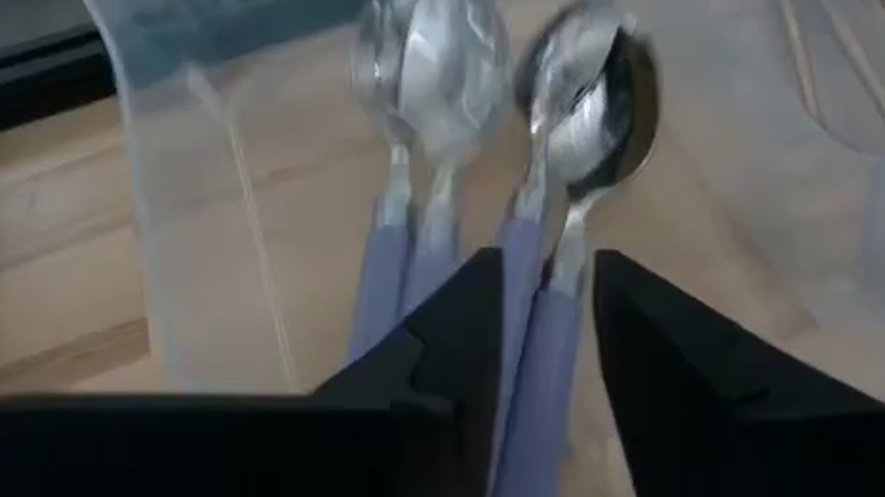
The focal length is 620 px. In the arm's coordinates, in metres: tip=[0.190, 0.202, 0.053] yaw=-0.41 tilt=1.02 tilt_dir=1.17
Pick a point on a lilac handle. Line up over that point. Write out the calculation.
Lilac handle: at (528, 473)
Going straight down, the gripper lands at: (547, 370)
Error right in the image ≈ -0.005 m
Error up in the image ≈ -0.021 m
Image right, in the arm's axes = (cos(yaw), sin(yaw)) = (cos(-0.41), sin(-0.41)) = (0.917, -0.399)
Image up, in the arm's axes = (-sin(yaw), cos(yaw)) = (0.399, 0.917)
Move = error right × image right + error up × image up = -0.005 × (0.917, -0.399) + (-0.021) × (0.399, 0.917) = (-0.013, -0.017) m
New position = tip + move = (0.190, 0.202) + (-0.013, -0.017) = (0.177, 0.185) m
Length of the move = √((-0.013)² + (-0.017)²) = 0.021 m
Lined up to begin with (within 0.02 m)? 0.021 ≥ 0.02, so no
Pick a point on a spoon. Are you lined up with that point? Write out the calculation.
Spoon: at (600, 141)
Going straight down, the gripper lands at: (547, 370)
Error right in the image ≈ 0.015 m
Error up in the image ≈ 0.055 m
Image right, in the arm's axes = (cos(yaw), sin(yaw)) = (cos(-0.41), sin(-0.41)) = (0.917, -0.399)
Image up, in the arm's axes = (-sin(yaw), cos(yaw)) = (0.399, 0.917)
Move = error right × image right + error up × image up = 0.015 × (0.917, -0.399) + 0.055 × (0.399, 0.917) = (0.036, 0.044) m
New position = tip + move = (0.190, 0.202) + (0.036, 0.044) = (0.226, 0.246) m
Length of the move = √(0.036² + 0.044²) = 0.057 m
Lined up (within 0.02 m)? 0.057 ≥ 0.02, so no
